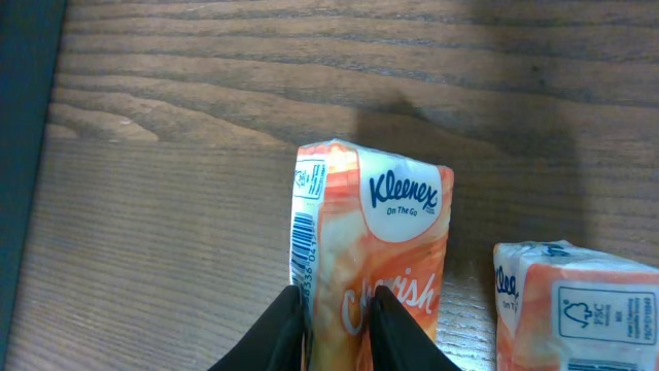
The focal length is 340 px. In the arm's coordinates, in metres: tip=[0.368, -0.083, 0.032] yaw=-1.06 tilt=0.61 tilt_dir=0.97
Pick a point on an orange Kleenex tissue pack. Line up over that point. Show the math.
Orange Kleenex tissue pack: pixel (372, 210)
Spot straight below the gripper: (328, 304)
Error right in the image: about 0.012 m
Error up in the image: about 0.026 m
Image right, in the arm's axes = (cos(yaw), sin(yaw)) = (cos(-1.06), sin(-1.06)) = (0.489, -0.872)
Image up, in the arm's axes = (-sin(yaw), cos(yaw)) = (0.872, 0.489)
Move = error right * image right + error up * image up = 0.012 * (0.489, -0.872) + 0.026 * (0.872, 0.489) = (0.029, 0.002) m
Goal = tip + move = (0.368, -0.083) + (0.029, 0.002) = (0.397, -0.081) m
Length of the move = sqrt(0.029^2 + 0.002^2) = 0.029 m
Lined up before the move (within 0.02 m)? 0.029 >= 0.02, so no
